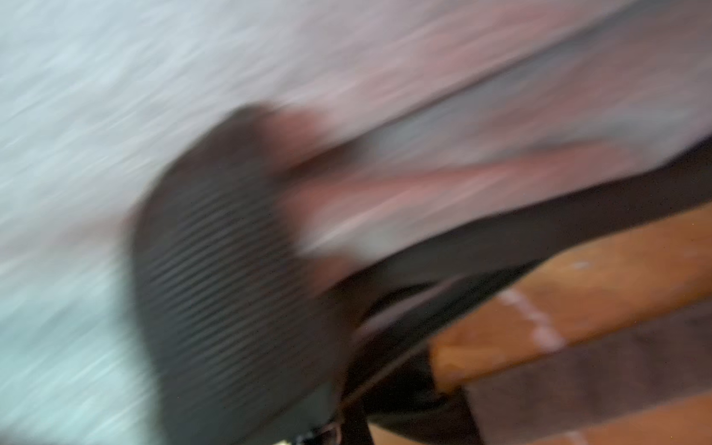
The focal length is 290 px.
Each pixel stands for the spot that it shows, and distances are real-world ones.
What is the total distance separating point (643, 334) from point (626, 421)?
0.03 metres

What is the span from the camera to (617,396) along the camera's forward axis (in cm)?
10.2

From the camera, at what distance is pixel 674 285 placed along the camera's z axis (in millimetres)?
100

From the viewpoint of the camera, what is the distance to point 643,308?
10.1cm

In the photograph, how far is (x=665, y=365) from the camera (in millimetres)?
100

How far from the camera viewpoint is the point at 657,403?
9.9 centimetres

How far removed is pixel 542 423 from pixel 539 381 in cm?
1.4

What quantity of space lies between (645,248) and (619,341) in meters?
0.03

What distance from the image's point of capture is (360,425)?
0.07m

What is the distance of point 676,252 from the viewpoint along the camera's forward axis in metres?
0.10

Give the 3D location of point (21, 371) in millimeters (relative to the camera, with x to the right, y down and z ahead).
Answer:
(-91, 38, 71)

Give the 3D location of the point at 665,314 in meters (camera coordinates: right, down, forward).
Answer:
(0.100, 0.028, 0.100)

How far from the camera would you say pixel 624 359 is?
103 millimetres

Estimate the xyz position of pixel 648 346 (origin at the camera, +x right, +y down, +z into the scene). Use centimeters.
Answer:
(9.6, 3.8, 10.1)

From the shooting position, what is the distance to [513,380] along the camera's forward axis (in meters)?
0.11

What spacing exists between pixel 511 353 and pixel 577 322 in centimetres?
2.4
